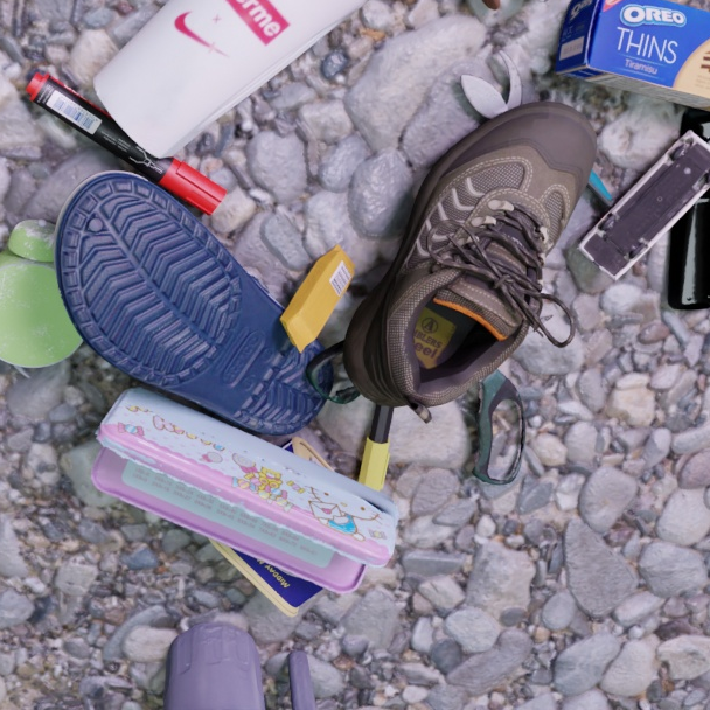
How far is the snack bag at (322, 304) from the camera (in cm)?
74.0
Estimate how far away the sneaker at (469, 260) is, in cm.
67.6
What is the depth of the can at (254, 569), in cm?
82.6
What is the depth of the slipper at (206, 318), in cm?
73.0
